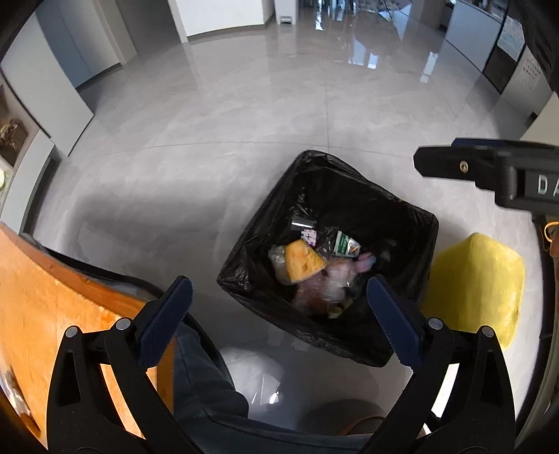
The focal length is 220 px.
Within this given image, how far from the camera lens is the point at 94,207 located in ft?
2.27

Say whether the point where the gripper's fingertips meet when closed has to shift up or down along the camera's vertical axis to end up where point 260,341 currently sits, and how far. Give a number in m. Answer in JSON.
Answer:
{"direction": "down", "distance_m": 0.247}

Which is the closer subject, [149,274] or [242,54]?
[149,274]

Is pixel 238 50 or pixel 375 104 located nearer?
pixel 375 104

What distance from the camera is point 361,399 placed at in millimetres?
400

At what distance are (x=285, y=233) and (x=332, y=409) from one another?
48.7cm

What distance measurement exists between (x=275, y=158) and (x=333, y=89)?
0.49 metres

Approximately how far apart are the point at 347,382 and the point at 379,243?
0.36 m

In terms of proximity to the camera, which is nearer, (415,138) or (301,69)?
(415,138)

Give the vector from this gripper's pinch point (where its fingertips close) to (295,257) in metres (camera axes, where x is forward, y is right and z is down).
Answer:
(0.349, 0.034, 0.032)

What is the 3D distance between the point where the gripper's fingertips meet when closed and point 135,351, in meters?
0.09

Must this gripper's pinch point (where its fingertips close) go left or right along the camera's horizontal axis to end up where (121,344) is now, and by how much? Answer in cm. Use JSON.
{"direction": "left", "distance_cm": 5.6}

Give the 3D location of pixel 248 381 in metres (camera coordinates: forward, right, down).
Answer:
(0.445, -0.081, 0.390)

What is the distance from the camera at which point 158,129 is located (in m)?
0.81

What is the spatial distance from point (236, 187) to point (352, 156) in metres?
0.39

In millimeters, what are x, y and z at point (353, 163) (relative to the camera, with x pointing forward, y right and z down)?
(639, 233, -203)

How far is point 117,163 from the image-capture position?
0.77 metres

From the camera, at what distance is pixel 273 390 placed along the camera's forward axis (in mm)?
431

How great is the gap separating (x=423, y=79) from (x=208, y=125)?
1.28m

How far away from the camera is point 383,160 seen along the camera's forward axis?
0.64 m

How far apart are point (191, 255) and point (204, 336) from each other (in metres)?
0.23

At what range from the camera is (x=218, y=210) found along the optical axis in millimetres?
620

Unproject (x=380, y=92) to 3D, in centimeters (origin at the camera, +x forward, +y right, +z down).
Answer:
(79.1, 47.4, -63.7)

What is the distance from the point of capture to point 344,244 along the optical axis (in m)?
0.50

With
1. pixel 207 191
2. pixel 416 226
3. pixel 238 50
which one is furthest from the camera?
pixel 238 50

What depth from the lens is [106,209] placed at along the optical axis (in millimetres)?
678

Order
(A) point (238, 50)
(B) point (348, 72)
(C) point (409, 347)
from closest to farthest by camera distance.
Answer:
(C) point (409, 347) → (B) point (348, 72) → (A) point (238, 50)
